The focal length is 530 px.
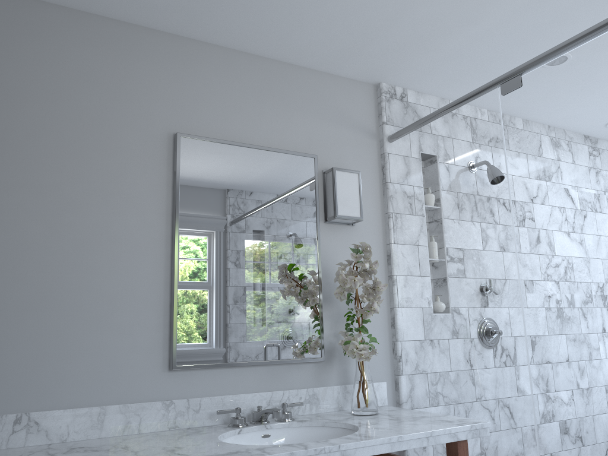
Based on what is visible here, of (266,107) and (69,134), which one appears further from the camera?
(266,107)

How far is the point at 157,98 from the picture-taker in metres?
2.25

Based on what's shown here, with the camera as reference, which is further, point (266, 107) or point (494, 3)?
point (266, 107)

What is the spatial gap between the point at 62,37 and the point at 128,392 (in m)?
1.42

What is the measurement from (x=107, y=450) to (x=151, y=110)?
4.35 feet

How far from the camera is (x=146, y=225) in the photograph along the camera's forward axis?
2.12m

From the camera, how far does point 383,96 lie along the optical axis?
2.84m

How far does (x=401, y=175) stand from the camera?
6540 millimetres

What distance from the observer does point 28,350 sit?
1838 mm

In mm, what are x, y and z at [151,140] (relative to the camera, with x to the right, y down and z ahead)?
(-639, -366, 2200)

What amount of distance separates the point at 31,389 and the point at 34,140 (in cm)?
90

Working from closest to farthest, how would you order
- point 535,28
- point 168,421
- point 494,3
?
point 168,421
point 494,3
point 535,28

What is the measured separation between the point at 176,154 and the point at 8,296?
83 cm

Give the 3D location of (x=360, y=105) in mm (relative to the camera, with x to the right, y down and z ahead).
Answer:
(299, -650, 2803)

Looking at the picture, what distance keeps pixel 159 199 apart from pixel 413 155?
490 centimetres

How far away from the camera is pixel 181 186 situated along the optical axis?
7.22ft

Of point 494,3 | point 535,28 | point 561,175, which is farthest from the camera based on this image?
point 561,175

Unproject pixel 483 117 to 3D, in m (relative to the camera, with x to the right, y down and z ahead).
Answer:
(2.19, -1.35, 6.44)

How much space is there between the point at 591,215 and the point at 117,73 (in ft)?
16.8

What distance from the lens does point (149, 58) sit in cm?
227

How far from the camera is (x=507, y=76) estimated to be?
214 centimetres

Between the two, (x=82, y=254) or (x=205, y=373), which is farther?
(x=205, y=373)

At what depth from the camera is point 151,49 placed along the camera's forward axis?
2280 millimetres
